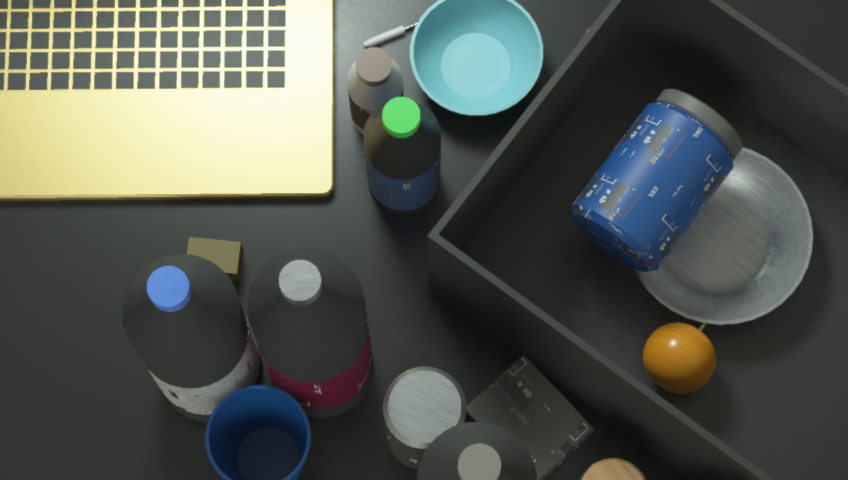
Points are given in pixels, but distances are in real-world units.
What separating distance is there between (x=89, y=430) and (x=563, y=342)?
1.386ft

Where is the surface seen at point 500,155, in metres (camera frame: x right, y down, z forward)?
(0.061, -0.067, 1.665)

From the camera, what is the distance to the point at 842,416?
5.831 ft

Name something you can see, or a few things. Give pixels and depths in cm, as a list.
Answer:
- bottle (403, 156): 168.9 cm
- can (420, 411): 165.9 cm

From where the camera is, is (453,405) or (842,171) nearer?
(453,405)

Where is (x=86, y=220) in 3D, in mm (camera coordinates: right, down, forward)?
(-294, -17, 1826)

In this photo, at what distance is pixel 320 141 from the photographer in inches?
72.11

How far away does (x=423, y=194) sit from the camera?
1.78 m

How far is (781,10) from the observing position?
73.79 inches

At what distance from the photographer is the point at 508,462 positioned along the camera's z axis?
1.50 meters

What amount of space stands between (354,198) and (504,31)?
0.657ft

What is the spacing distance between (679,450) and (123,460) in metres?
0.47

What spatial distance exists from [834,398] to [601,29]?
1.231 ft

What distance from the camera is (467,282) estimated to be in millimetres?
1693

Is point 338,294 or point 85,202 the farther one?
point 85,202

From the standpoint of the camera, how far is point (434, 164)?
5.668 ft

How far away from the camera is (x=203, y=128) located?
6.020ft

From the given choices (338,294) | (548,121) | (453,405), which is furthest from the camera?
(548,121)
